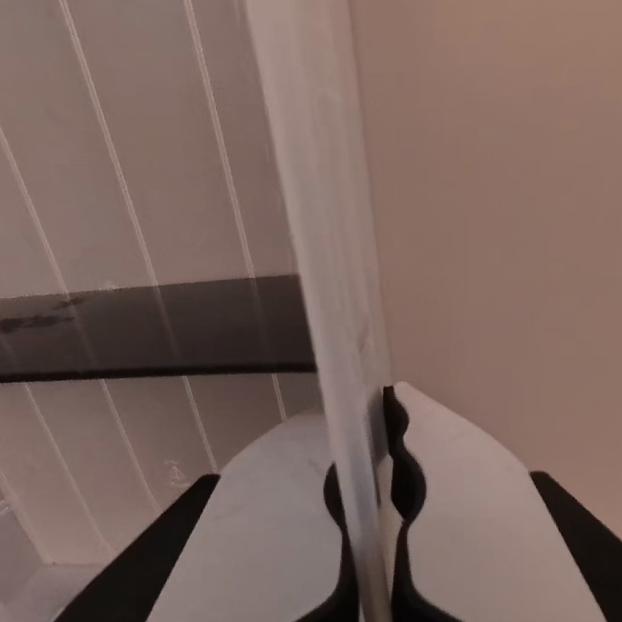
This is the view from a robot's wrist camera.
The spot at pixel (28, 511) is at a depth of 23.6 cm.
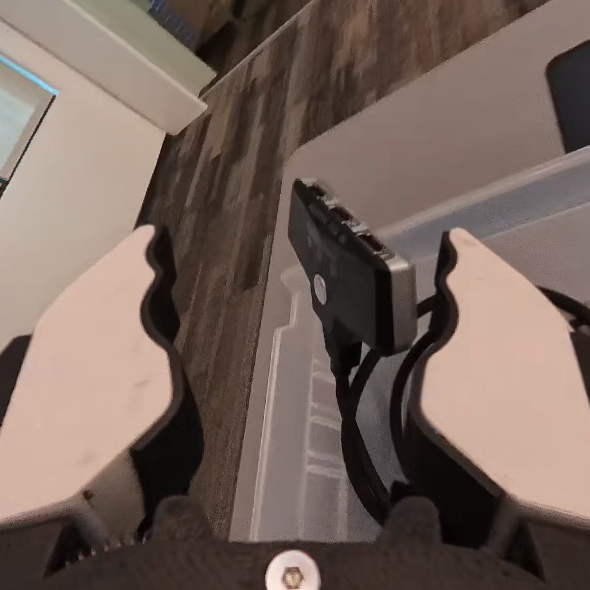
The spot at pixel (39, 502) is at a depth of 6.4 cm.
